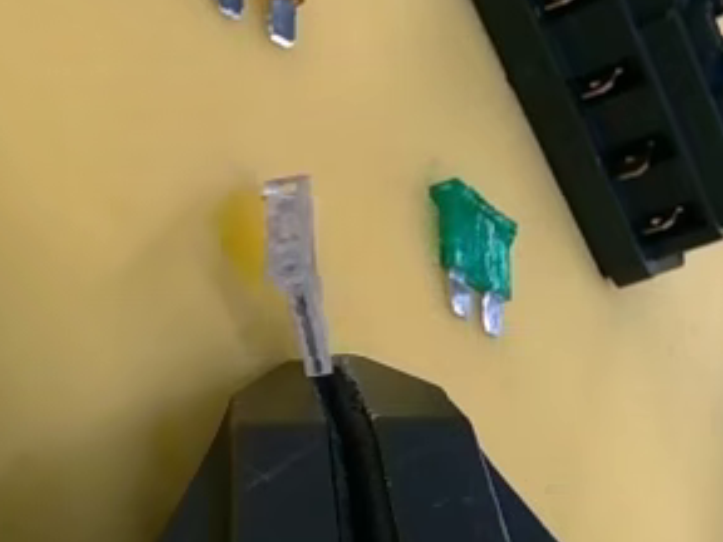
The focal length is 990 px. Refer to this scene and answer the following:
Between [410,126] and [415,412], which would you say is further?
[410,126]

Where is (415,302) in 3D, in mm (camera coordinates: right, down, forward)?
(7, 4, 129)

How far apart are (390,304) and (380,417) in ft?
0.143

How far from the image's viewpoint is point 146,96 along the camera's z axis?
3.80 inches

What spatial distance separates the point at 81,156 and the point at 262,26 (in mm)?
40

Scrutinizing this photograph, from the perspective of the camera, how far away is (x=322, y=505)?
0.069 metres

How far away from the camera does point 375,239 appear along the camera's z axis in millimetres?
126

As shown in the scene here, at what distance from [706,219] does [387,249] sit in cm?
9.5

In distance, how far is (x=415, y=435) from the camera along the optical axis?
7.8 centimetres

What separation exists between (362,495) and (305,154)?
0.053 meters

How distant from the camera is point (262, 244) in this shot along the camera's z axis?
0.346ft

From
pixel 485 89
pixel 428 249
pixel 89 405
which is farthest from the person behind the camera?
pixel 485 89

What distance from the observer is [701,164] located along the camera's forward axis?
0.194 metres

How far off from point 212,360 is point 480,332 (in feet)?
0.195

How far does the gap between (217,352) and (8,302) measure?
24mm

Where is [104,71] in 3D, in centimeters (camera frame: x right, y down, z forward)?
(-2.4, -1.9, 9.2)

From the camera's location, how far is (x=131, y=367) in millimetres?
83

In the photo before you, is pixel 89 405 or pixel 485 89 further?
pixel 485 89

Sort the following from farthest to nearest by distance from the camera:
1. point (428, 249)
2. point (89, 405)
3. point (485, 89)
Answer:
point (485, 89) > point (428, 249) > point (89, 405)

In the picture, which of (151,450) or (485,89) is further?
(485,89)

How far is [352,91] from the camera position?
0.438ft

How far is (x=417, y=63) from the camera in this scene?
0.507 feet

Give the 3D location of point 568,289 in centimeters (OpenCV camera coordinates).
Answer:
(3.6, 0.3, 18.2)
